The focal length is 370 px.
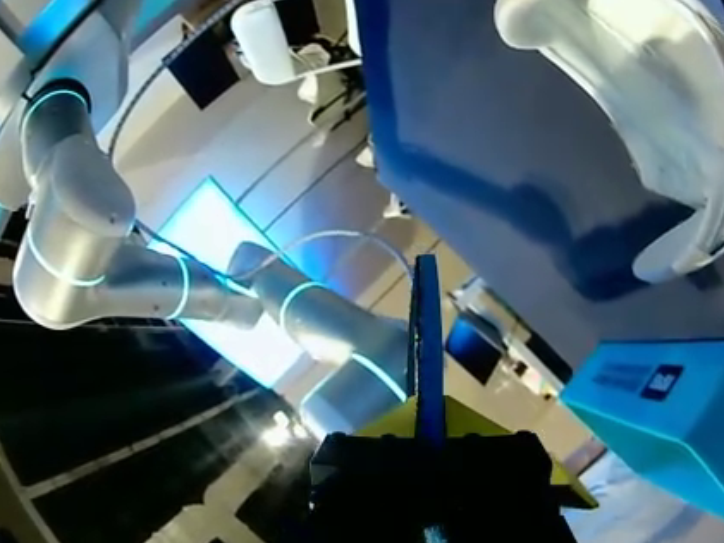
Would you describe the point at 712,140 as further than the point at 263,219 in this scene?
No

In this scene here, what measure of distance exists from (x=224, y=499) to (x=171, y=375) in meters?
1.90

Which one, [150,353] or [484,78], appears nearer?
[484,78]

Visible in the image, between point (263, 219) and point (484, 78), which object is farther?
point (263, 219)

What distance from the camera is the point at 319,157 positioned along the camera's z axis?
2.19 m

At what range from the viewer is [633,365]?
1.363 ft

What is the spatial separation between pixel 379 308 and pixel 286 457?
3.96 metres

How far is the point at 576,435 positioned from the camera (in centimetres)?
203.7

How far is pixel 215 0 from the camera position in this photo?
193.1 centimetres

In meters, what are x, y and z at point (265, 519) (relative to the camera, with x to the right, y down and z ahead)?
(-1.662, 3.738, 4.489)

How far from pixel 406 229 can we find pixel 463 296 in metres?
0.70

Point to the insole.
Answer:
(427, 330)

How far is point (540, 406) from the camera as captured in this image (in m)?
2.35

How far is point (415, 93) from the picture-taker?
0.48 metres

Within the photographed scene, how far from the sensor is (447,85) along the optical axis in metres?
0.40

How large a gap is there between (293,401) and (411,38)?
228.8 cm

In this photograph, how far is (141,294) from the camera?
0.46 meters

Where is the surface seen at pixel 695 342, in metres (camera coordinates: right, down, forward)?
(0.411, 0.098, 0.307)
